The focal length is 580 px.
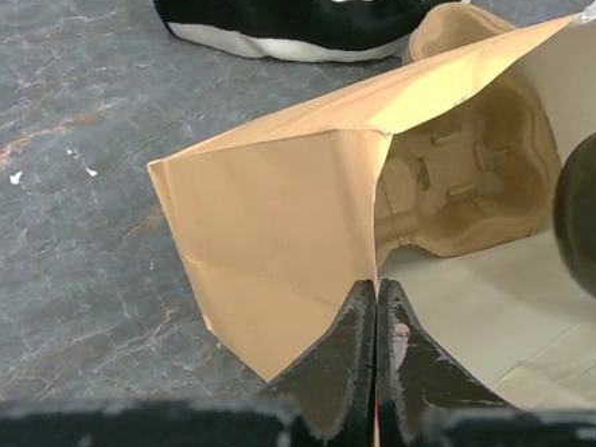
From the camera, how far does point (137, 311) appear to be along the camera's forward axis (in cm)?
39.1

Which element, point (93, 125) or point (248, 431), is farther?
point (93, 125)

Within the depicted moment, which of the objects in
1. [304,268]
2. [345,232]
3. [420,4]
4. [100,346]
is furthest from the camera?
[420,4]

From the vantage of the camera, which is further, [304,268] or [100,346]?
[100,346]

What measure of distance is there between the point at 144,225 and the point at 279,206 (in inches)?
9.73

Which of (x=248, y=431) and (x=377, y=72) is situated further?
(x=377, y=72)

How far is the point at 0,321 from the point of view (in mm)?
380

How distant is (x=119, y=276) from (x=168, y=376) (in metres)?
0.075

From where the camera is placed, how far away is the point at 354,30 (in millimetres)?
477

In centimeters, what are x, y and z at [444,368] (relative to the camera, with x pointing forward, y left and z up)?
(8.7, -2.3, -2.2)

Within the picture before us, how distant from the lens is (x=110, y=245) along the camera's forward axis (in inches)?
16.20

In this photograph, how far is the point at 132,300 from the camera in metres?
0.394

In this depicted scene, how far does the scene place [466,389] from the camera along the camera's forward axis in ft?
0.258

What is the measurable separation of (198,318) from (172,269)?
0.039 metres

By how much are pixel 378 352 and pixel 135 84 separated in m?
0.425

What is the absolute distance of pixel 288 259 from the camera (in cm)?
20.1

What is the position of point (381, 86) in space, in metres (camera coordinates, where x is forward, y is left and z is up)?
(0.170, -0.025, 0.040)

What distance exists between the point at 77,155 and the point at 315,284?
30.8 cm

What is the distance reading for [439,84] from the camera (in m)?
0.157

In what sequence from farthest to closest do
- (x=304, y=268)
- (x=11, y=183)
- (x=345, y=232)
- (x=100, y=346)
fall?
(x=11, y=183) → (x=100, y=346) → (x=304, y=268) → (x=345, y=232)

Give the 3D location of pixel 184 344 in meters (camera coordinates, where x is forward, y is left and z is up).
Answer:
(0.383, 0.070, -0.076)

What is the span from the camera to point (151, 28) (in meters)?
0.511

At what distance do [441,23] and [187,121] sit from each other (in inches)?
8.51
